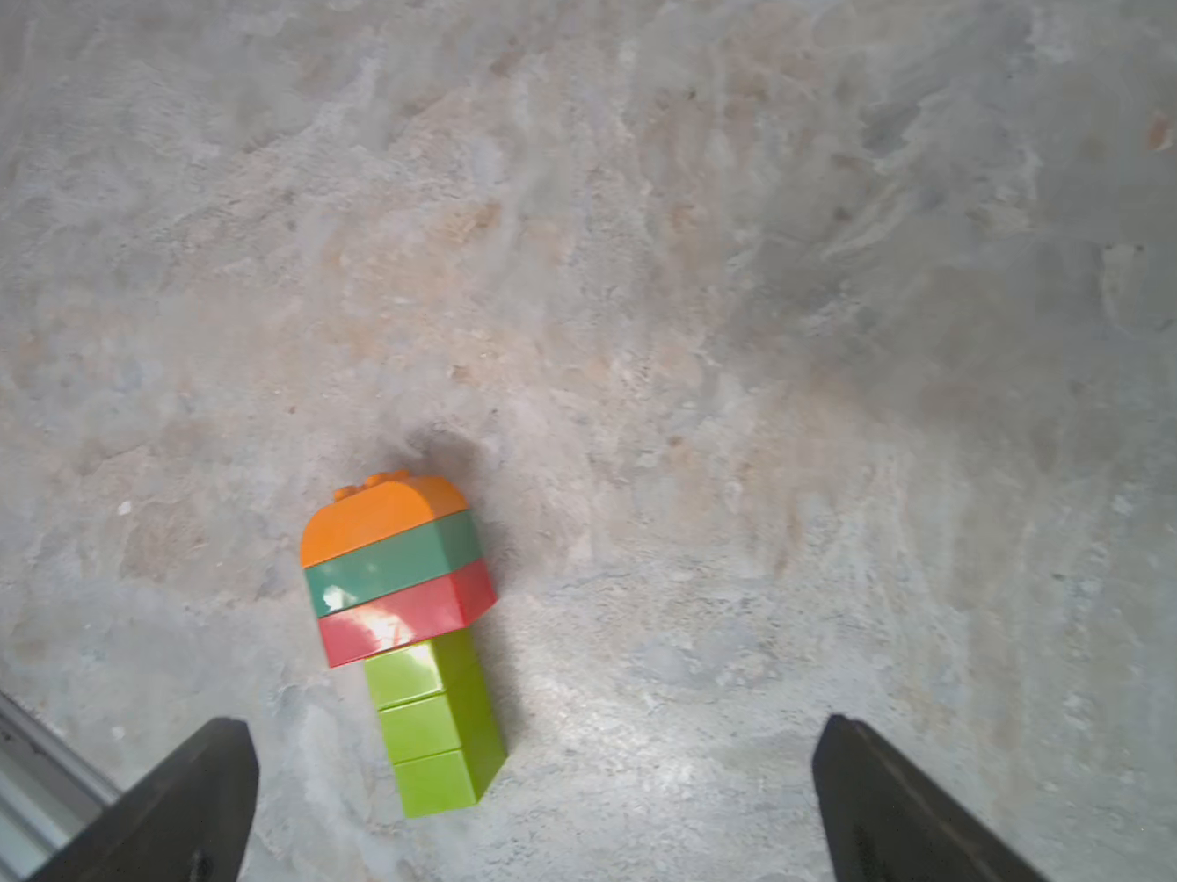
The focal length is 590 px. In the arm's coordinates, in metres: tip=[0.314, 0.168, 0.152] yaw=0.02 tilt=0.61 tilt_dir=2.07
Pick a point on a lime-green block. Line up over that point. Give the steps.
Lime-green block: at (407, 673)
Going straight down, the gripper lands at: (645, 570)
Error right in the picture ≈ -0.086 m
Error up in the picture ≈ -0.036 m
Picture right, in the arm's axes = (cos(yaw), sin(yaw)) = (cos(0.02), sin(0.02)) = (1.000, 0.020)
Picture up, in the arm's axes = (-sin(yaw), cos(yaw)) = (-0.020, 1.000)
Move = error right · picture right + error up · picture up = -0.086 · (1.000, 0.020) + (-0.036) · (-0.020, 1.000) = (-0.085, -0.038) m
Target = tip + move = (0.314, 0.168) + (-0.085, -0.038) = (0.229, 0.130) m
Distance to move = √((-0.085)² + (-0.038)²) = 0.093 m
Already lined up (within 0.02 m)? 0.093 ≥ 0.02, so no
